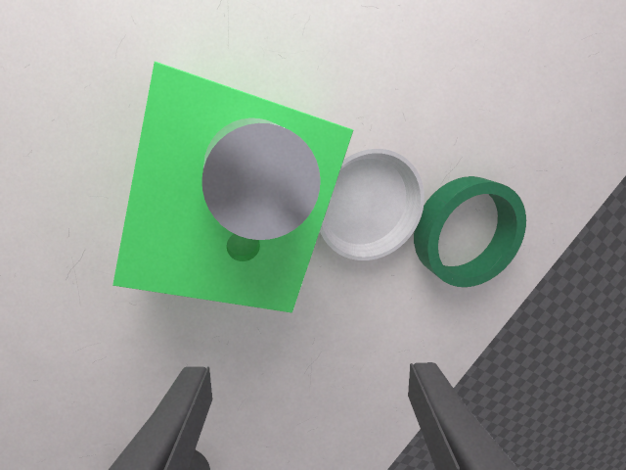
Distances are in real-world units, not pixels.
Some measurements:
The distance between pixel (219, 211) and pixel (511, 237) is 27.5 cm.
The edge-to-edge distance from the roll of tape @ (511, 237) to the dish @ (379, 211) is 0.8 cm.
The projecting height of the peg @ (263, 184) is 3.9 cm.
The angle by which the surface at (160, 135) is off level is 0°.
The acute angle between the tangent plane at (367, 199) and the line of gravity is 90°.
